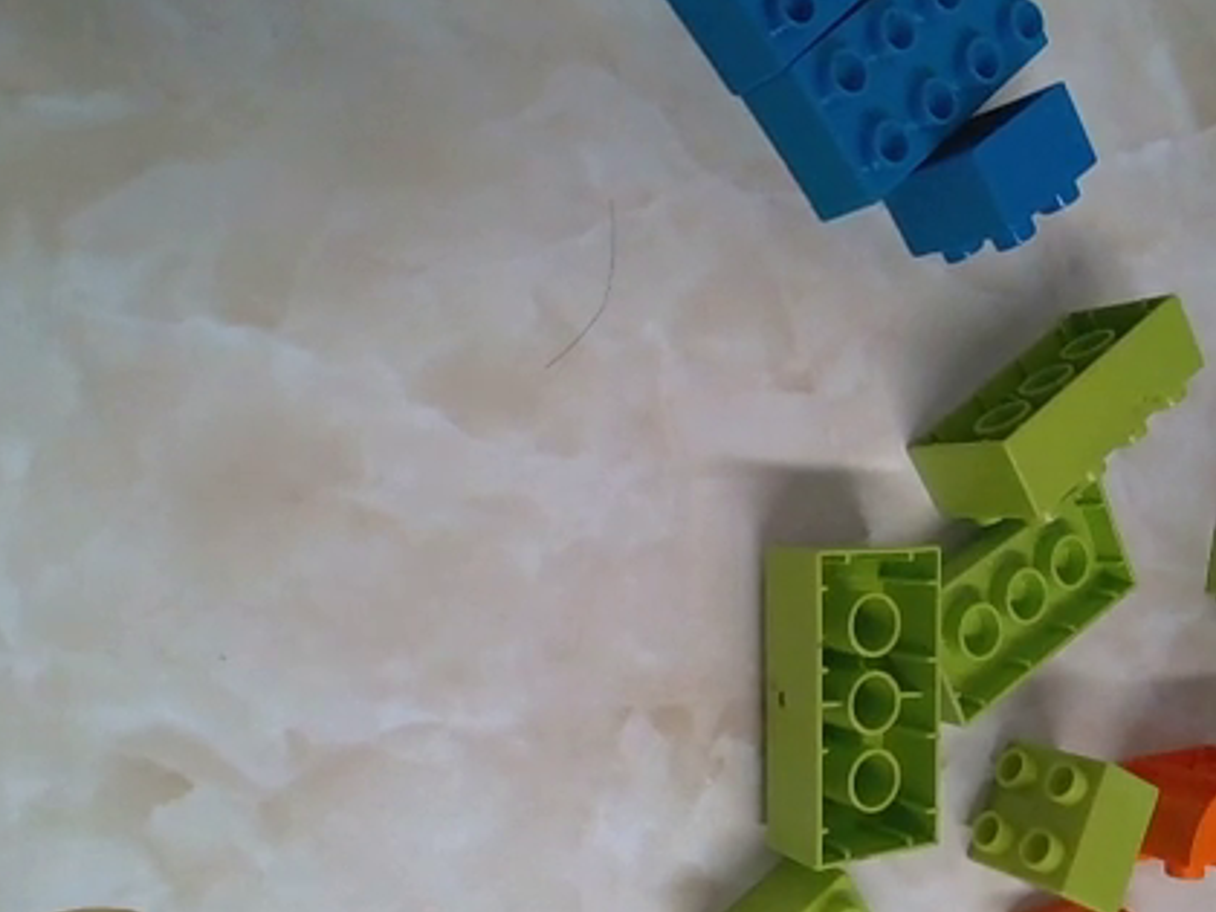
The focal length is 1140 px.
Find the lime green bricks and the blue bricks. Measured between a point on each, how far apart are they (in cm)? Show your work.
Lime green bricks: at (855, 704), depth ~ 24.0 cm
Blue bricks: at (870, 7), depth ~ 22.7 cm
Gap in the image plane ~ 14.1 cm
Depth gap = 24.0 - 22.7 = 1.3 cm
Total distance = sqrt(gap in the image plane**2 + depth gap**2) = sqrt(14.1**2 + 1.3**2) = 14.2 cm
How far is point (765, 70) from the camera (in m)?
0.223
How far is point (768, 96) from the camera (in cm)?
22.9
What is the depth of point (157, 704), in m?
0.186
